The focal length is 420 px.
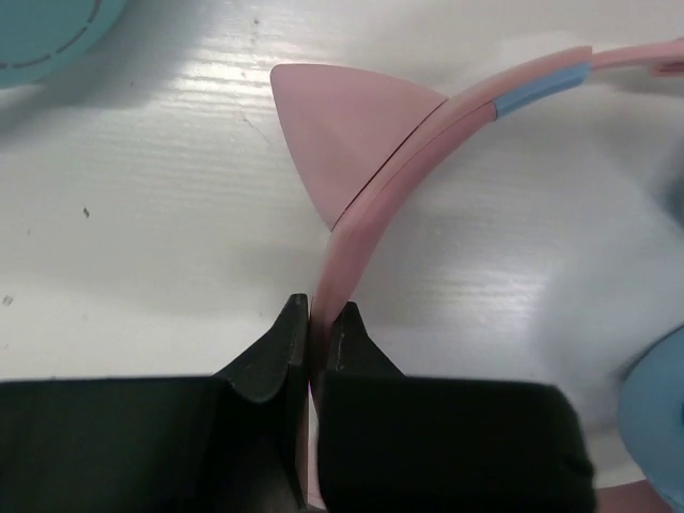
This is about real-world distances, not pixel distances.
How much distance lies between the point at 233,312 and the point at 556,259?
12.8 cm

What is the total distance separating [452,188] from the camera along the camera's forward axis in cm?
15.2

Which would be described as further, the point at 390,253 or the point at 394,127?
the point at 390,253

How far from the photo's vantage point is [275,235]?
0.16m

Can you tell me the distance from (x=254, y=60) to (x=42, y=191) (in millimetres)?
92

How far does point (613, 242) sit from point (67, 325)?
8.63 inches

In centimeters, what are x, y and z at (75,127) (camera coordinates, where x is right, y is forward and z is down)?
(-9.3, 14.5, -4.6)

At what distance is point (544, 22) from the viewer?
13.5 cm

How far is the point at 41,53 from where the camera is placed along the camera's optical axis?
0.11 meters

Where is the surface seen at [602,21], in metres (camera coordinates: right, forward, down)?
(0.084, 0.135, -0.077)

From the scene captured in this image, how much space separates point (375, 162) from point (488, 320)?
3.59 inches

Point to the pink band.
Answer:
(374,208)

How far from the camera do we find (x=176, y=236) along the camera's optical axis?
0.519 feet

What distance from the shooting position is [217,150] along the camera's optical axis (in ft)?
0.48

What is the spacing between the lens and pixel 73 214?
155 mm

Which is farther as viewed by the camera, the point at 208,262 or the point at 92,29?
the point at 208,262

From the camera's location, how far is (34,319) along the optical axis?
169mm

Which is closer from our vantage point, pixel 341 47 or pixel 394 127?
pixel 394 127
